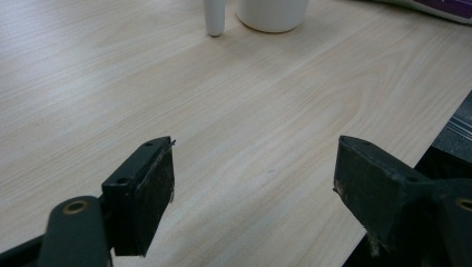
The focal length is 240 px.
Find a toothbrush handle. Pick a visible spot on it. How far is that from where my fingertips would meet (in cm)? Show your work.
Where the fingertips would meet: pixel (256, 149), depth ≈ 11.4 cm
Toothbrush handle: pixel (217, 28), depth ≈ 21.8 cm
Forward = object depth - fingertip depth = 21.8 - 11.4 = 10.4 cm
Right of the fingertips ≈ -2.6 cm
Down from the fingertips ≈ -10.3 cm
Straight-line distance = √(forward² + right² + down²) = √(10.4² + (-2.6)² + (-10.3)²) = 14.9 cm
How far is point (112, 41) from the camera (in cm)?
21.6
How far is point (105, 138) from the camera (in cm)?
15.5
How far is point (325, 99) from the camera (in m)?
0.187
